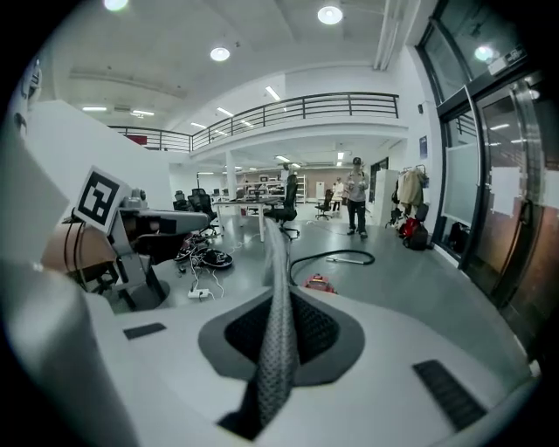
Who is nearer to the camera, the spot at pixel (205, 200) or the vacuum seen at (319, 284)? Answer: The vacuum seen at (319, 284)
Who is nearer to the camera, the spot at pixel (342, 265) or the spot at pixel (359, 131)? Answer: The spot at pixel (342, 265)
Who is nearer to the camera, the spot at pixel (391, 220) or the spot at pixel (270, 144)? Answer: The spot at pixel (391, 220)
Who is nearer to the camera, the spot at pixel (403, 195) or the spot at pixel (215, 258)? Answer: The spot at pixel (215, 258)
Distance from the vacuum seen at (319, 284) to the spot at pixel (403, 195), in m? Round it. Answer: 2.7 meters
So how far is the spot at pixel (359, 131) from the spot at pixel (270, 144), in m? Round it. Answer: 2.7 meters
how far the spot at pixel (205, 200) from the spot at pixel (342, 265)
Give it in m. Round it. Answer: 2.9 meters
